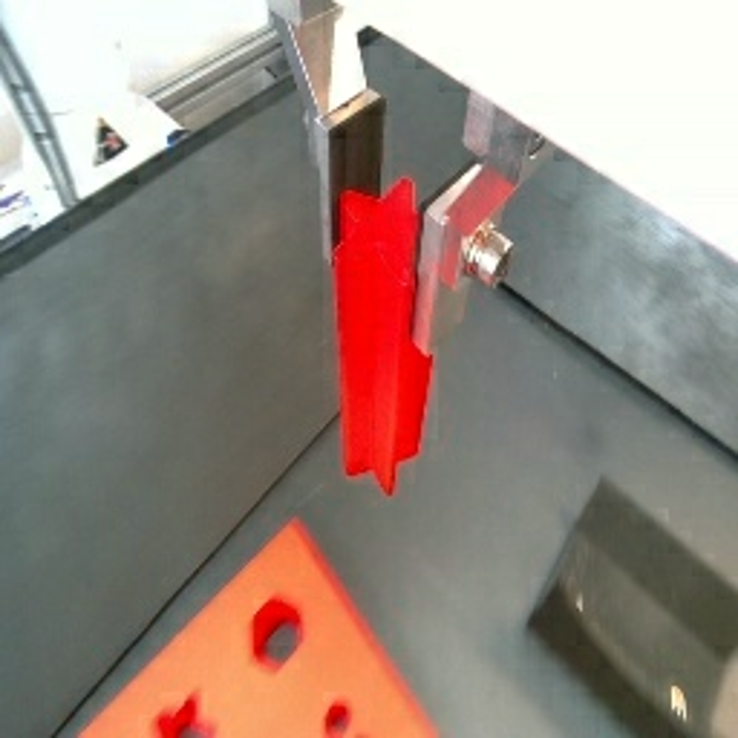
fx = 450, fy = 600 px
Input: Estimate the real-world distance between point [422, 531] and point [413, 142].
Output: The distance of point [422, 531] from point [413, 142] is about 0.294 m.
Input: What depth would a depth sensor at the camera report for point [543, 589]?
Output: From the lens, point [543, 589] is about 0.356 m away.
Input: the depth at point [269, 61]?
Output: From where the picture was taken, point [269, 61] is about 0.865 m away.
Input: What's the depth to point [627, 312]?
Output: From the lens, point [627, 312] is about 0.446 m away.
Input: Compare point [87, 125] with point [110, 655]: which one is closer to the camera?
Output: Point [87, 125] and point [110, 655] differ in depth, and the closer of them is point [110, 655].
